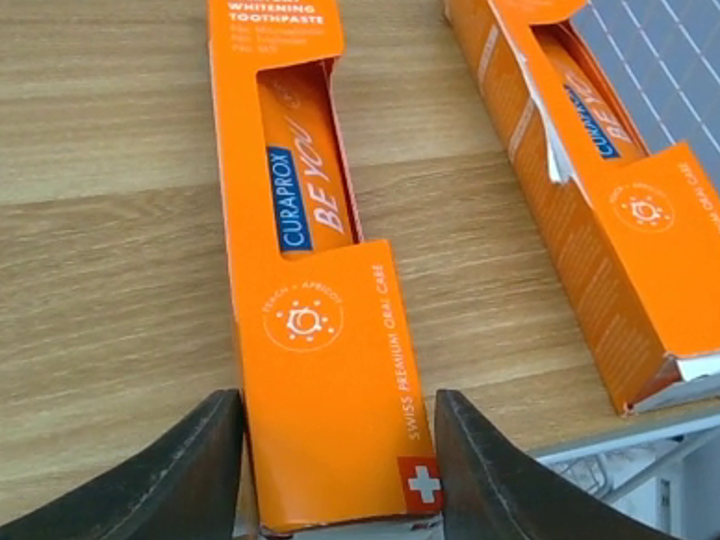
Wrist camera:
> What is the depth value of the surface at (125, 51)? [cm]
23.3 cm
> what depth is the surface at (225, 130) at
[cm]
17.6 cm
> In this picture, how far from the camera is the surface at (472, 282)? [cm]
20.1 cm
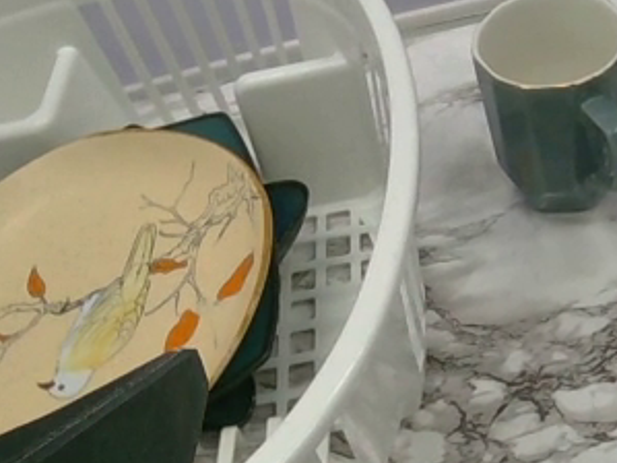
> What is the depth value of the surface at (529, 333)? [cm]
43.2 cm
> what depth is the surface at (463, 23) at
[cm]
63.9 cm
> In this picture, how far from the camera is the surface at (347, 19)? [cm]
43.4 cm
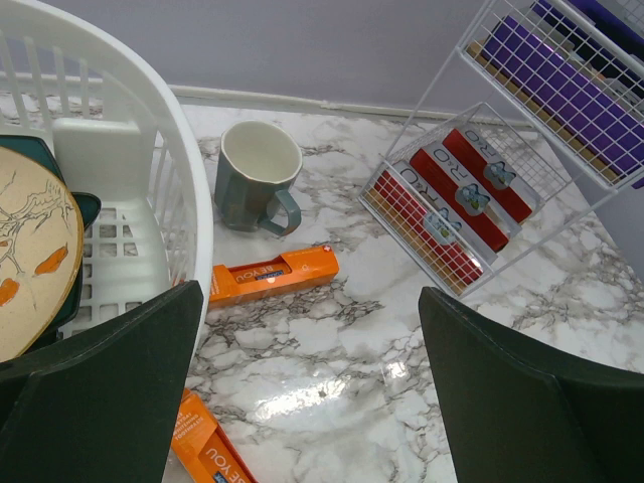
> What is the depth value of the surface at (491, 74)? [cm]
36.7 cm
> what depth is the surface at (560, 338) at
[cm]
56.7 cm
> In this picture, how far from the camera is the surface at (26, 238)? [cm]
30.9 cm
